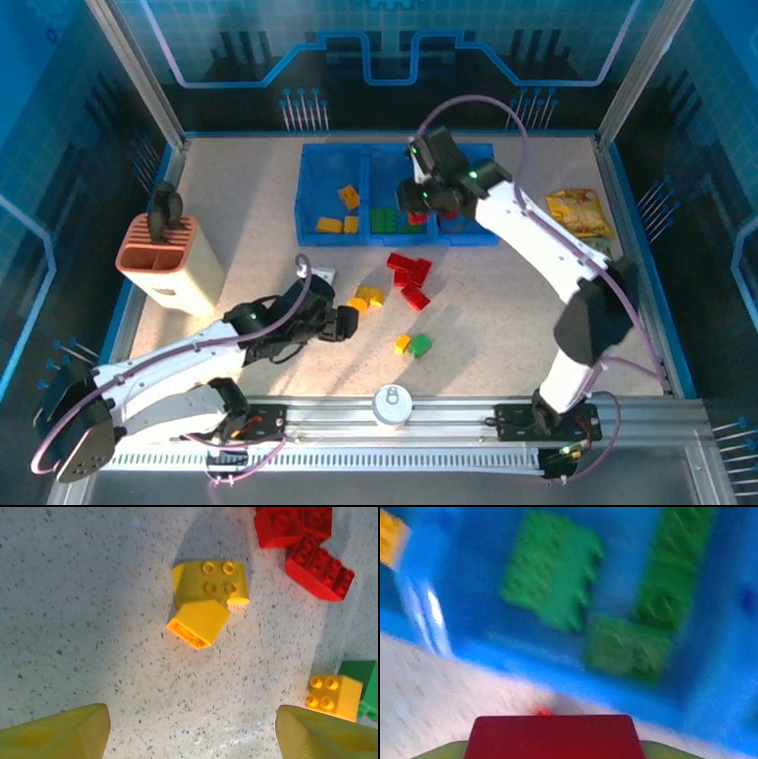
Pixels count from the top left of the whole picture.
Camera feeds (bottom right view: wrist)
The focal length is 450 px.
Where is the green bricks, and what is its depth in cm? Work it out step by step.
Pixel: (551, 567)
Edges: (538, 617), (569, 519)
Apparent size = √((569 - 538)² + (617 - 519)²) = 103 px
Actual size ≈ 6.7 cm
Distance = focal length · actual size / apparent size = 450 · 6.7 / 103 = 29.3 cm
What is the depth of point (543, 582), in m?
0.29
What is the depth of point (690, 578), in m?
0.27
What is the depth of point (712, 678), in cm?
18.7
